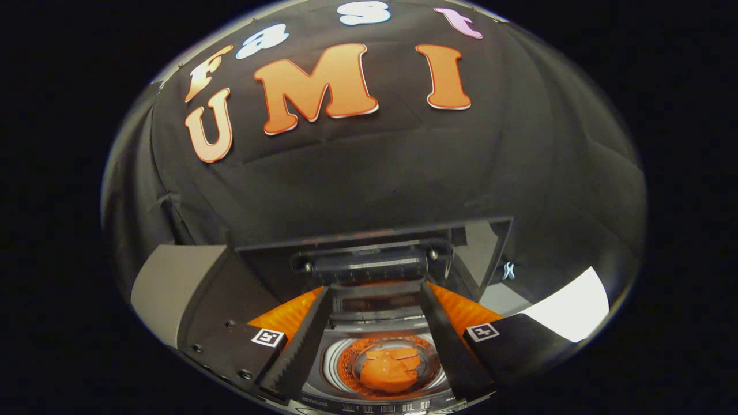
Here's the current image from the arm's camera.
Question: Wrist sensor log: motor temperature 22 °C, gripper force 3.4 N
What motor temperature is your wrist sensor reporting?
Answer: 22 °C

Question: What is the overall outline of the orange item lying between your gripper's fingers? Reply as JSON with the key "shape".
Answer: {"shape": "roughly round"}

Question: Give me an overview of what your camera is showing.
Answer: A wide fisheye view shows a dark cloth backdrop with colourful letters spelling 'Fast UMI' across the top. Below it, two dark gripper fingers with orange parts and small black-and-white square markers reach in from the bottom edge. Between them is a round orange item inside a circular patterned rim, with a dark, glossy appliance-like object behind it.

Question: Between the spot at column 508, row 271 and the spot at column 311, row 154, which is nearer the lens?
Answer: The spot at column 311, row 154

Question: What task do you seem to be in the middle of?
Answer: Possibly reaching for the round orange item

